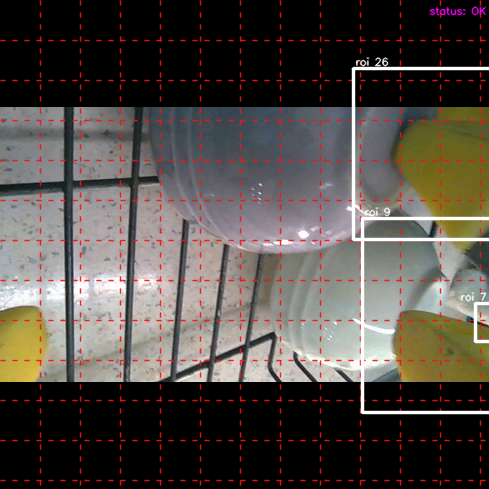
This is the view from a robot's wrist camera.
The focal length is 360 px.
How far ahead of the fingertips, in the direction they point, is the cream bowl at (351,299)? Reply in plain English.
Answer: I'd say 0.07 metres.
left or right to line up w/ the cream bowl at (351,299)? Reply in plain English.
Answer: Right, that's it.
